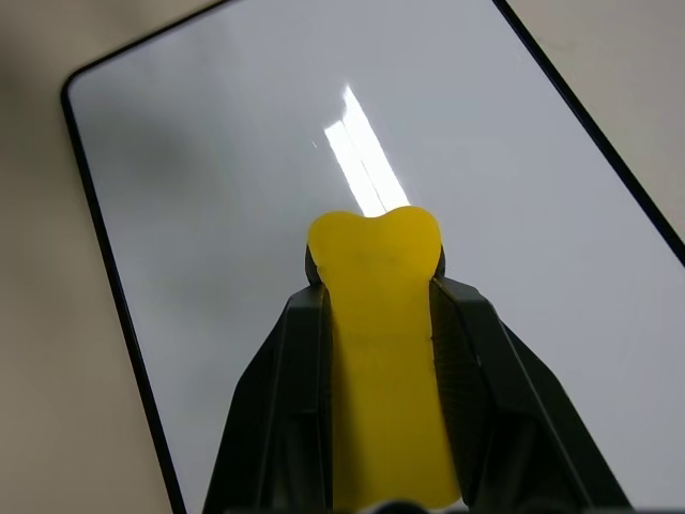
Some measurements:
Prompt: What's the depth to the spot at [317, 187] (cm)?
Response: 17.2

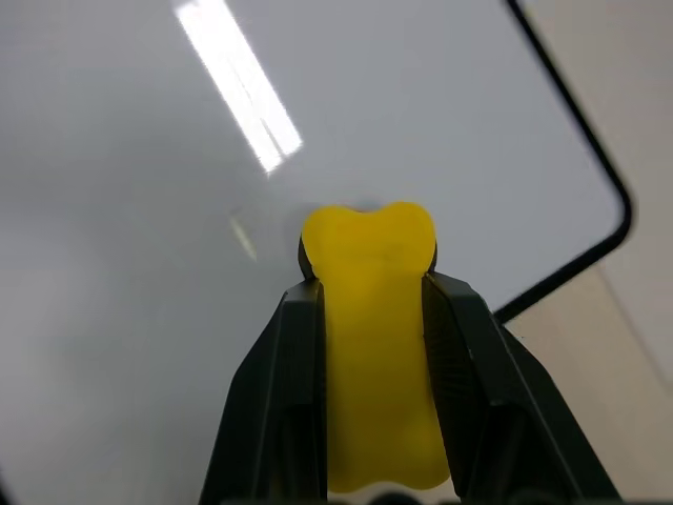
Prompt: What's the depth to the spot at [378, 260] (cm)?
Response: 9.7

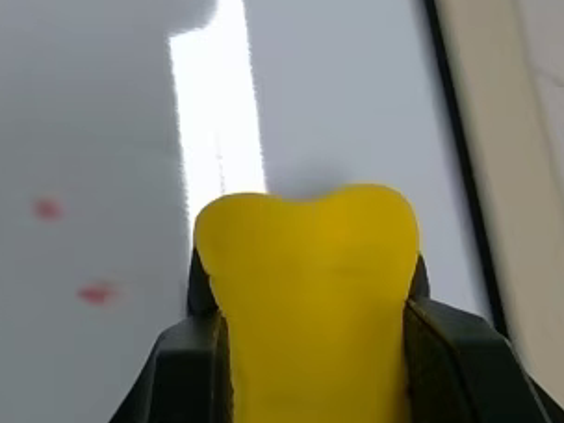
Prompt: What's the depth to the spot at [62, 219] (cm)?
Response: 12.0

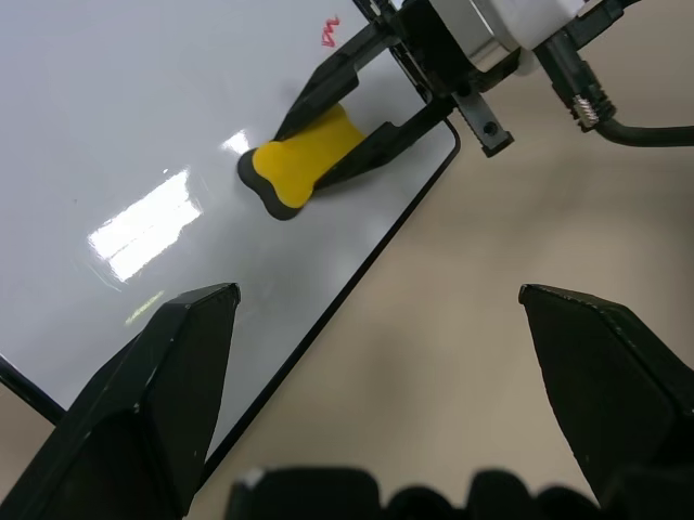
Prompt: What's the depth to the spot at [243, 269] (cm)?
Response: 19.3

